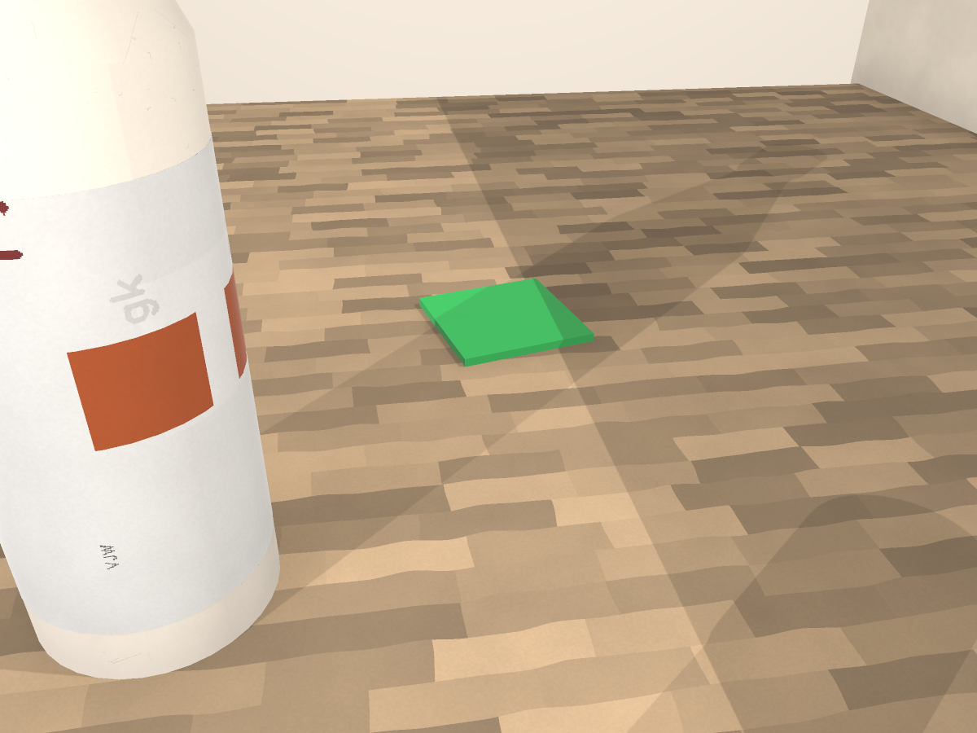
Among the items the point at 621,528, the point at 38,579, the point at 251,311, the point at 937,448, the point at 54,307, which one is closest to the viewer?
the point at 54,307

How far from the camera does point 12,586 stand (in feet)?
0.72

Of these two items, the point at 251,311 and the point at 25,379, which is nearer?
the point at 25,379

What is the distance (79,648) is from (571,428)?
0.16 metres

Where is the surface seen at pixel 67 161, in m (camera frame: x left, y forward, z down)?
(0.068, 0.136, -0.033)

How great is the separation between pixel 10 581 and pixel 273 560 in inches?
2.78

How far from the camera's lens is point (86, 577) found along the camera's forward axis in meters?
0.18

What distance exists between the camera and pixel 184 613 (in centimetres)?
19.0

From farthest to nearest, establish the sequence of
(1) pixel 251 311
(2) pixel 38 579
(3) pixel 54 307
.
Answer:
(1) pixel 251 311, (2) pixel 38 579, (3) pixel 54 307

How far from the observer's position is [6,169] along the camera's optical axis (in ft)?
0.44

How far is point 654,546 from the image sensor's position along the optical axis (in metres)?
0.23

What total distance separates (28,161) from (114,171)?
0.042 feet

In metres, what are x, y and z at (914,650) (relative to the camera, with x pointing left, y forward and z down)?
(-0.104, 0.204, 0.069)

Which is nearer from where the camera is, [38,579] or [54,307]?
[54,307]

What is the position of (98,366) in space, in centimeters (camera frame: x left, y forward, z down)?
(7.2, 15.4, 0.0)

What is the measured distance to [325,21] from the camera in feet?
7.18

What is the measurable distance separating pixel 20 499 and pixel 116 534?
0.02m

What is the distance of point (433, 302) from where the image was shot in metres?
0.35

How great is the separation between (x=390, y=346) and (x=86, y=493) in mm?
170

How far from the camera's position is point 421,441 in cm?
27.5

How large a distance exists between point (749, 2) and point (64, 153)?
7.852 feet

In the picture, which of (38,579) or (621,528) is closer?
(38,579)

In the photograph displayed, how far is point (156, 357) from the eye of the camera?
6.31 inches
